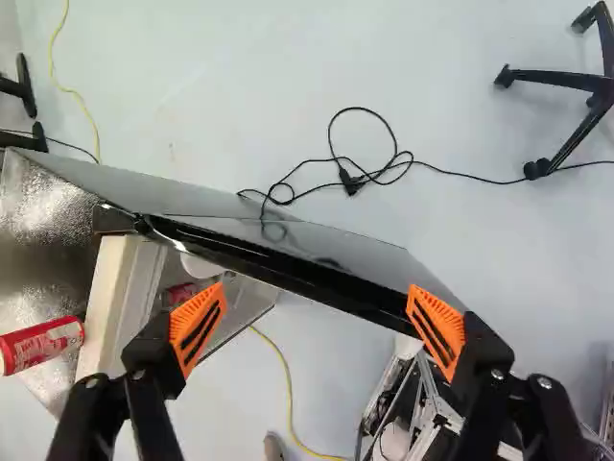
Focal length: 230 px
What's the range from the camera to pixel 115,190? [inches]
approximately 15.8in
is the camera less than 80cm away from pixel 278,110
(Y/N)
N
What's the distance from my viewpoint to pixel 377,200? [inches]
approximately 40.3in
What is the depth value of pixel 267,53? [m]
approximately 1.133m
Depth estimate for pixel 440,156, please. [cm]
approximately 95.2cm
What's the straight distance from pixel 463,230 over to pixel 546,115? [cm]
approximately 52.6cm
